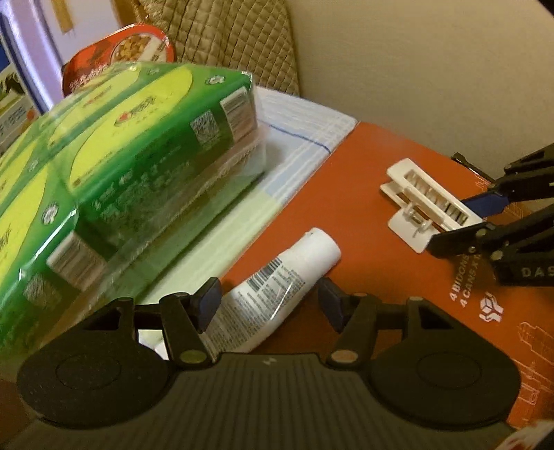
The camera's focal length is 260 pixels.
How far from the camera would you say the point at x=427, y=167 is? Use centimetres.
21.8
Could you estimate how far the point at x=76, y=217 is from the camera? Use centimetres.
10.1
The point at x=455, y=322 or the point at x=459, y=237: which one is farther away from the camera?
point at x=459, y=237
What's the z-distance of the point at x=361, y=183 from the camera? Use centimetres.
21.4
